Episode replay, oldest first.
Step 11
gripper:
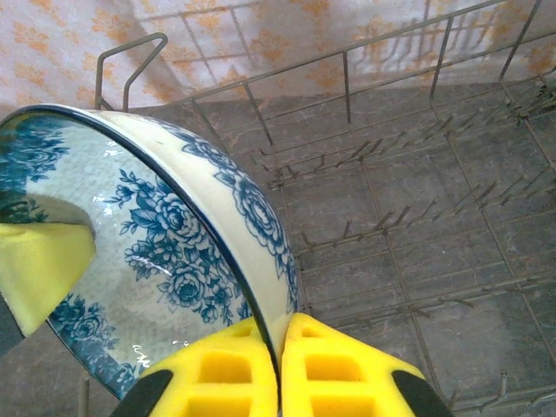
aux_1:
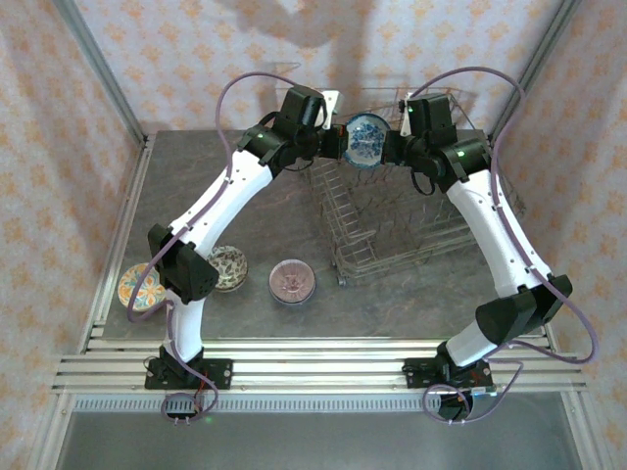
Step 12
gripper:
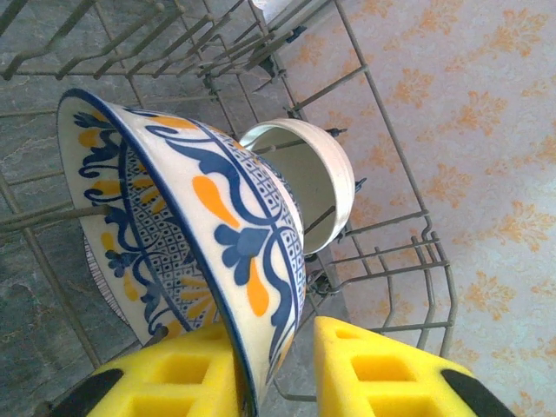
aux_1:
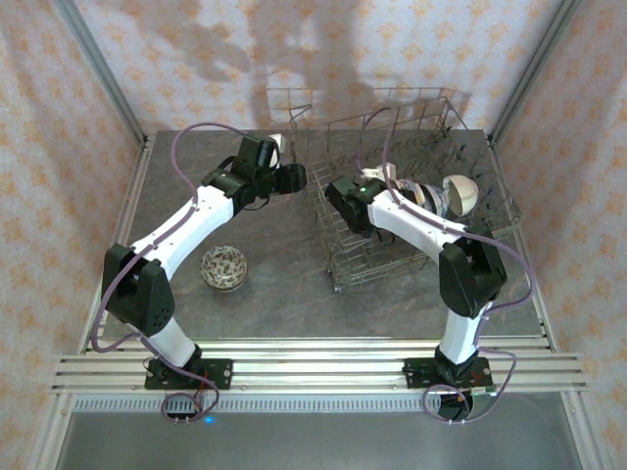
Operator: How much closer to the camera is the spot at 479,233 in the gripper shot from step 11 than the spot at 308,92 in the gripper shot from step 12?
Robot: 16.3 cm
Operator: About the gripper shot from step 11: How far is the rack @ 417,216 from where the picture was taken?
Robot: around 42.8 cm
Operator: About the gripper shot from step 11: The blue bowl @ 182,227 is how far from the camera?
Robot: around 14.3 cm
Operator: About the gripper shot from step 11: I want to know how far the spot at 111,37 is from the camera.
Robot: around 48.5 cm
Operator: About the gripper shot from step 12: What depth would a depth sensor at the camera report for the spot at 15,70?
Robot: around 23.6 cm
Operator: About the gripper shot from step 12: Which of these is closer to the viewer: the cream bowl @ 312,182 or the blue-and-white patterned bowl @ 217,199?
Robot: the blue-and-white patterned bowl
